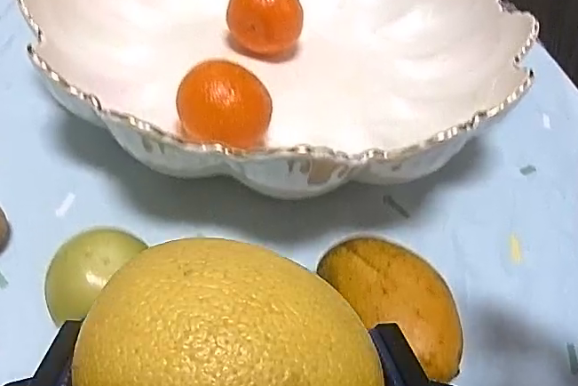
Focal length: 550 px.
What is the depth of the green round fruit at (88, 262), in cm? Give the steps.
Physical size ≈ 3.9 cm
Edges: (47, 308), (119, 229)
Size in the image = sqrt((119 - 47)^2 + (308 - 229)^2) = 107 px
Distance from the camera = focal length * physical size / size in the image = 550 * 3.9 / 107 = 20.0 cm
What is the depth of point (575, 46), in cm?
57.8
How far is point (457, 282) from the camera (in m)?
0.23
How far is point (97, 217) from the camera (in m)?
0.25
